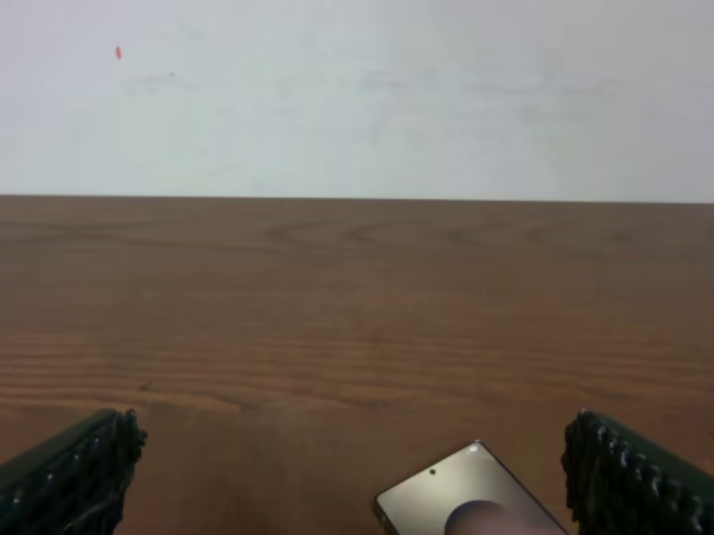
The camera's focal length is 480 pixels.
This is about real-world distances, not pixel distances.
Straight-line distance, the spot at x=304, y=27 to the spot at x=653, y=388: 470 mm.
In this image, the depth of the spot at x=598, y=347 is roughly 388 mm.
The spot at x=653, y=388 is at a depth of 349 mm.
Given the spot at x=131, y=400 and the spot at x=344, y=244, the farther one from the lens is the spot at x=344, y=244.
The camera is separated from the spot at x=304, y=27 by 515 mm.
